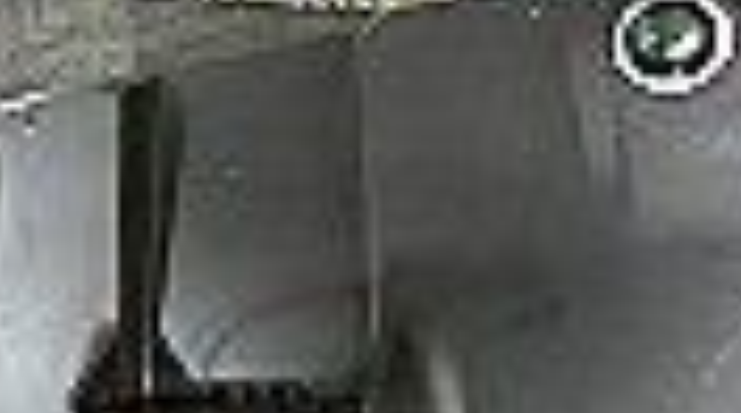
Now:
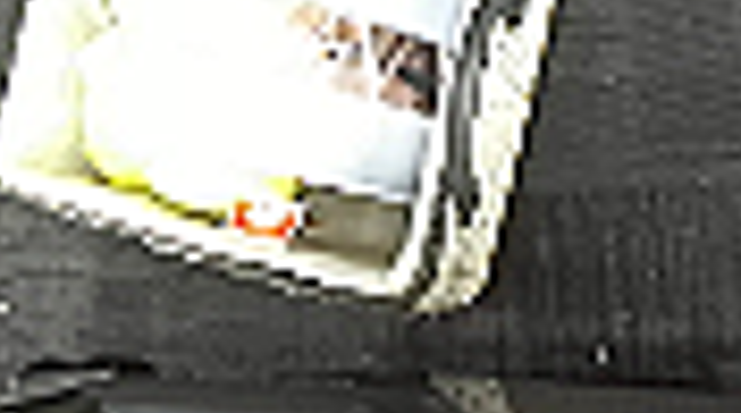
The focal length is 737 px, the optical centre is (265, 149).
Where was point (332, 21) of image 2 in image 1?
out of view
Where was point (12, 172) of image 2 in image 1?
out of view
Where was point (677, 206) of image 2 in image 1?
out of view
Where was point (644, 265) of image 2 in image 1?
out of view
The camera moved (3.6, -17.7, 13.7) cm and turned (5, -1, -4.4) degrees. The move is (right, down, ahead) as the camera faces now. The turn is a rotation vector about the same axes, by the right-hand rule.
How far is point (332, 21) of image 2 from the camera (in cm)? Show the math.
In image 1: out of view, so can't triangulate
Estimated depth ~ 48.7 cm
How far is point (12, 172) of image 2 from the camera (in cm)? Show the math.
In image 1: out of view, so can't triangulate
Estimated depth ~ 59.1 cm
